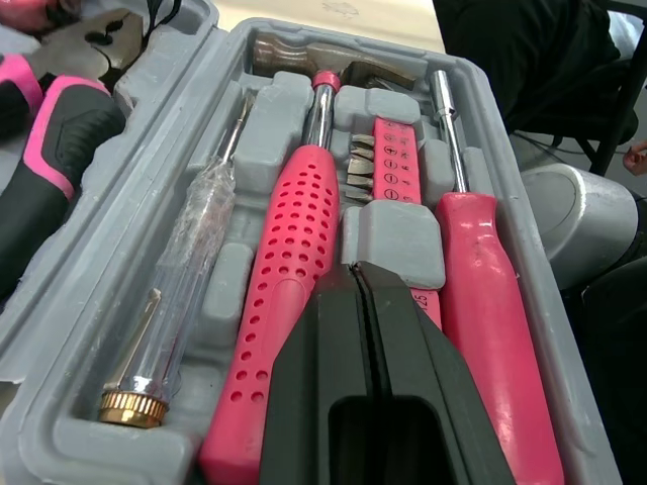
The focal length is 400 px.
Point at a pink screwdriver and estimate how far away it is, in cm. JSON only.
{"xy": [484, 294], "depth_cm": 10.7}
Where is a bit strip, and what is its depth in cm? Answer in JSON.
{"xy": [393, 168], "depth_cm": 13.7}
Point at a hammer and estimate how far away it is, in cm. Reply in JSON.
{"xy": [294, 263], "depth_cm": 10.1}
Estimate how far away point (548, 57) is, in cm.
73.4
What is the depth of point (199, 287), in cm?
10.2
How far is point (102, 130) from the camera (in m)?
0.124
